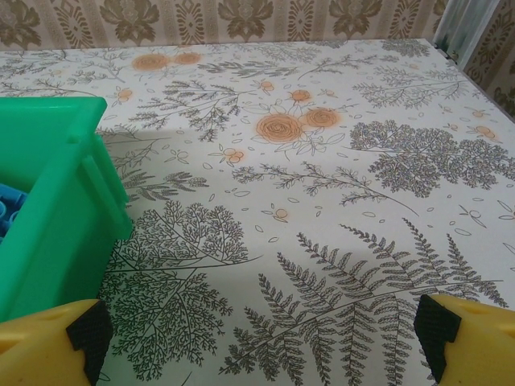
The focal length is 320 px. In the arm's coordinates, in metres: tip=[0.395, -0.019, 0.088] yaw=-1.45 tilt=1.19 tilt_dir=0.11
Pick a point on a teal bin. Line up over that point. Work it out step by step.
Teal bin: pixel (60, 209)
Going straight down, the gripper lands at: (262, 375)
Error right in the picture ≈ -0.081 m
Error up in the picture ≈ 0.045 m
Picture right, in the arm's axes = (cos(yaw), sin(yaw)) = (cos(-1.45), sin(-1.45)) = (0.121, -0.993)
Picture up, in the arm's axes = (-sin(yaw), cos(yaw)) = (0.993, 0.121)
Move = error right · picture right + error up · picture up = -0.081 · (0.121, -0.993) + 0.045 · (0.993, 0.121) = (0.035, 0.086) m
New position = tip + move = (0.395, -0.019) + (0.035, 0.086) = (0.430, 0.067) m
Distance to move = √(0.035² + 0.086²) = 0.093 m
Lined up already (within 0.02 m)? 0.093 ≥ 0.02, so no
